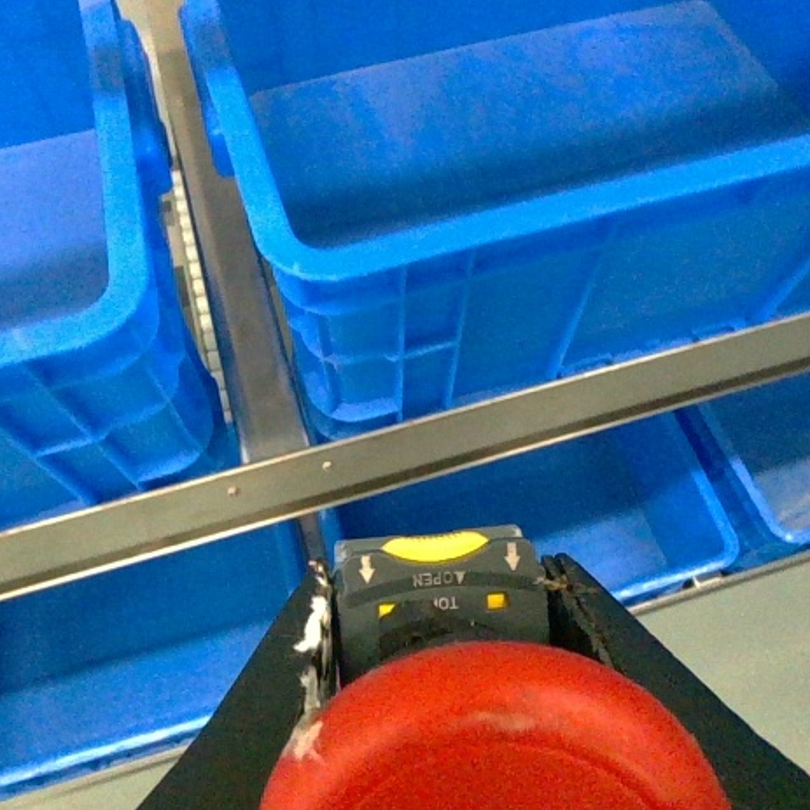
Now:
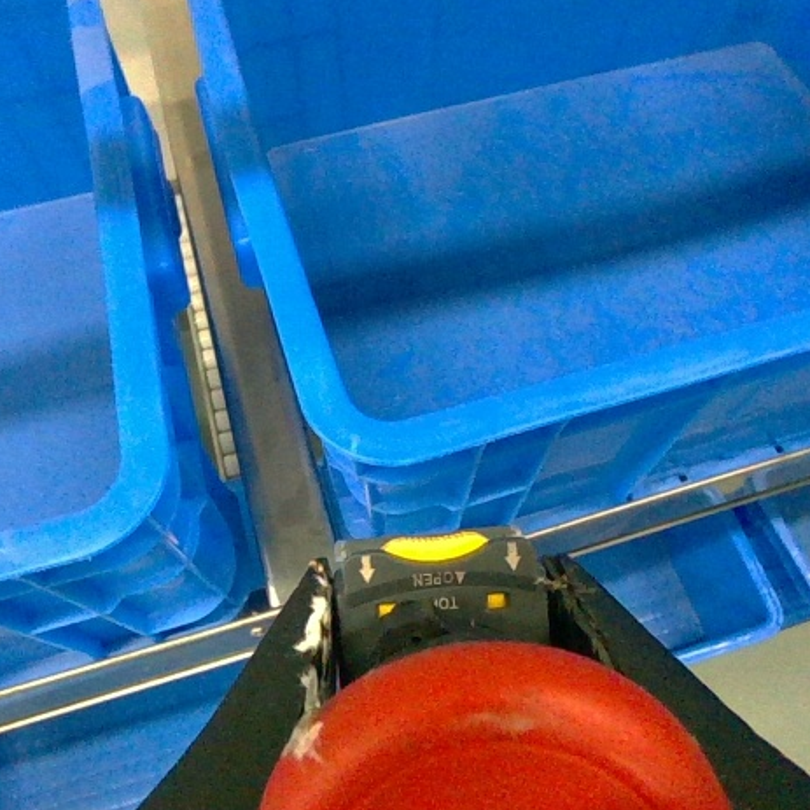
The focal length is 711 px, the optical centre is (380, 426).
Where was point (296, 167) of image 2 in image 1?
[275, 109]
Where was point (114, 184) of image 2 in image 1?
[108, 81]
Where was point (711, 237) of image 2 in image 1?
[647, 167]
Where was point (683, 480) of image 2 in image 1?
[609, 364]
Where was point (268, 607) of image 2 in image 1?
[242, 464]
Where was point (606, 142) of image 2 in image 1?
[555, 87]
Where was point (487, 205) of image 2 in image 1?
[446, 141]
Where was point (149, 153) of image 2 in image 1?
[139, 67]
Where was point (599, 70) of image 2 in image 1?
[551, 25]
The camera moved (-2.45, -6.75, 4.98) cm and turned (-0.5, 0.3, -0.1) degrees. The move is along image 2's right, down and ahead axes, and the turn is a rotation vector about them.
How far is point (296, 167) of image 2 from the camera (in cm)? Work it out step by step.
Match in image 1: (275, 109)
Lens distortion: small
Without the rotation = (275, 109) rotated by (0.5, -0.3, 0.1) degrees = (271, 101)
Shift in y = 101 - 167 = -66 px
Pixels from centre = 101 - 426 = -325 px
Depth = (focal length * move down - pixels from centre * move ahead) / shift = (711 * (-6.75) - (-325) * 4.98) / (-66) = (-4799.25 - (-1618.5)) / (-66) = -3180.75 / (-66) = 48.2 cm
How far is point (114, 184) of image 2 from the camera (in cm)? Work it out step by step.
Match in image 1: (108, 81)
Lens distortion: small
Without the rotation = (108, 81) rotated by (0.5, -0.3, 0.1) degrees = (103, 72)
Shift in y = 72 - 184 = -112 px
Pixels from centre = 72 - 426 = -354 px
Depth = (focal length * move down - pixels from centre * move ahead) / shift = (711 * (-6.75) - (-354) * 4.98) / (-112) = (-4799.25 - (-1762.92)) / (-112) = -3036.33 / (-112) = 27.1 cm
